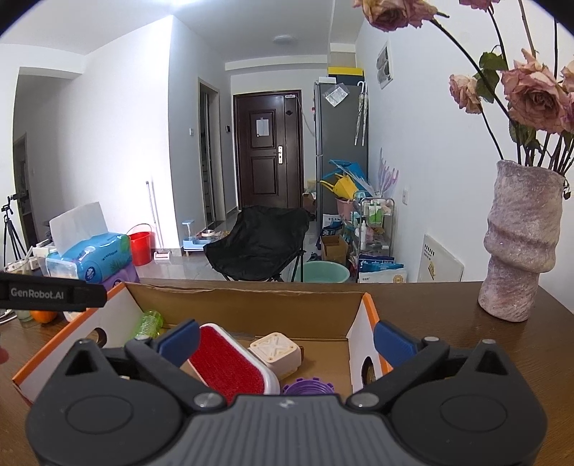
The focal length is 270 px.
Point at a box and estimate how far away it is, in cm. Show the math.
Location: (333, 246)
Edge pixels: (321, 251), (347, 250)
Span in pixels = √((347 - 321)² + (251 - 250)²) = 26 px
True span ≈ 21.4 cm
Depth = focal length × true span / span in pixels = 270 × 21.4 / 26 = 222.2 cm
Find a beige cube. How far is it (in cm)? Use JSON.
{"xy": [280, 353], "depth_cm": 25.7}
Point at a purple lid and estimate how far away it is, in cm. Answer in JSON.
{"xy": [304, 385], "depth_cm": 22.7}
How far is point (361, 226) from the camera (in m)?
1.844
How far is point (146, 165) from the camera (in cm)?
234.4
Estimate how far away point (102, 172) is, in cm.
238.9
